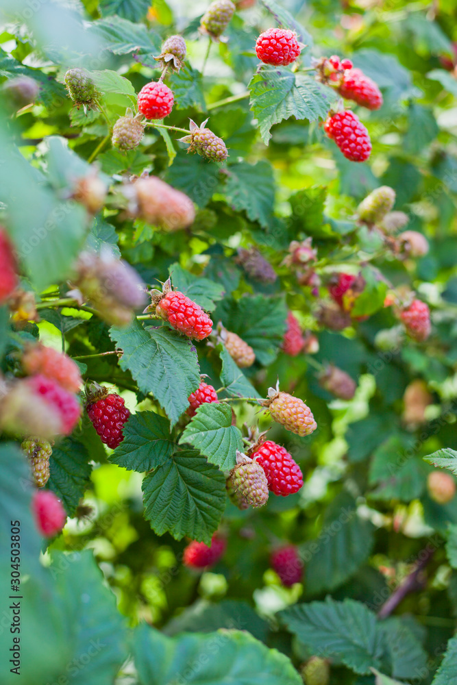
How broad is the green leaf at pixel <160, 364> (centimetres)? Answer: approximately 3.2 centimeters
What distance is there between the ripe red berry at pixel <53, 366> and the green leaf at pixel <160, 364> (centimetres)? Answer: approximately 8.5 centimeters
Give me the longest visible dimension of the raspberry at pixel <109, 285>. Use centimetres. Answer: approximately 3.0 centimeters
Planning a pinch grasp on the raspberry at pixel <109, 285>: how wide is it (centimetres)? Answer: approximately 2.0 centimeters
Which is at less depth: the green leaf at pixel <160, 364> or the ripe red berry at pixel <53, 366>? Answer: the ripe red berry
